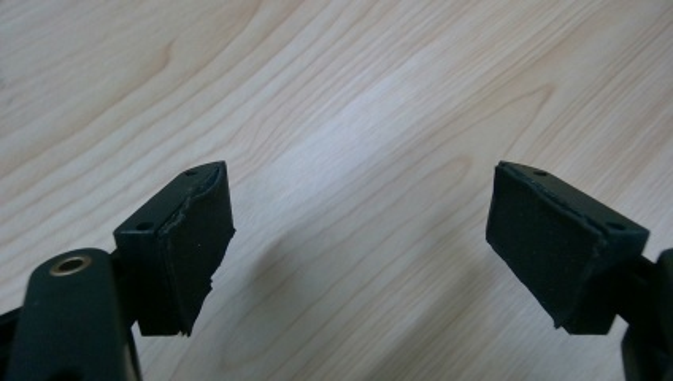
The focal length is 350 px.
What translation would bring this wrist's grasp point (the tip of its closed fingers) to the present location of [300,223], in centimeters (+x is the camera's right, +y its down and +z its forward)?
(-2.2, 0.9, 0.7)

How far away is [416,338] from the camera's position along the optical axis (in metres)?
0.101

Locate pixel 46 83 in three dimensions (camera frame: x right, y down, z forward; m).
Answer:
(-0.129, -0.048, 0.152)

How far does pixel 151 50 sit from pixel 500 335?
181 mm

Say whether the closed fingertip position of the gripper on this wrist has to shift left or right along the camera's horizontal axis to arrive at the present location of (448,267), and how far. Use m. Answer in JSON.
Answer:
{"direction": "right", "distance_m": 0.026}

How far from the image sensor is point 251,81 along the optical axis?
0.146m

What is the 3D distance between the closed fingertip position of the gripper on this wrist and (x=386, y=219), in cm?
1.2

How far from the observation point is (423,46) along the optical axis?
149 millimetres

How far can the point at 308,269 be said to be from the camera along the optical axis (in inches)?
4.40

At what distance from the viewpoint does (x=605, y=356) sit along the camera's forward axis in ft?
0.316

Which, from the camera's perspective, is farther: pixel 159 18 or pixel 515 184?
pixel 159 18

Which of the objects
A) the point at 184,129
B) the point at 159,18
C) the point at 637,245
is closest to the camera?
the point at 637,245

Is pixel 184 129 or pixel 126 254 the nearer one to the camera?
pixel 126 254

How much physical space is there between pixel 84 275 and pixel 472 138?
0.122 m

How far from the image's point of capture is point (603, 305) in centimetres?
6.7

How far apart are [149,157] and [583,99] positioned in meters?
0.170

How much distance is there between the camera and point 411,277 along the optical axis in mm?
109

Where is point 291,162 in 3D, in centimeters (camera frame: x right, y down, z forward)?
(-1.7, -1.0, 12.9)

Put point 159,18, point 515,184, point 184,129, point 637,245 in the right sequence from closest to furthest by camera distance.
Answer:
1. point 637,245
2. point 515,184
3. point 184,129
4. point 159,18

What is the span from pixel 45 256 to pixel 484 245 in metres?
0.149

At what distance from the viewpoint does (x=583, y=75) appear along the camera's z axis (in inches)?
5.44

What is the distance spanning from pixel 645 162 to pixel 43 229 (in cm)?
21.5

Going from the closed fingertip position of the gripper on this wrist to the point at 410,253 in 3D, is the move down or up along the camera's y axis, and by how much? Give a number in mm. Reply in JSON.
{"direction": "down", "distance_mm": 18}

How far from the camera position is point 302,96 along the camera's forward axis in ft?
0.464

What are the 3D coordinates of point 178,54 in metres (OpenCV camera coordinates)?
(-0.072, -0.062, 0.155)

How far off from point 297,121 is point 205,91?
44 millimetres

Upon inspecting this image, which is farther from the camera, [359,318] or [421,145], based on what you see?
[421,145]
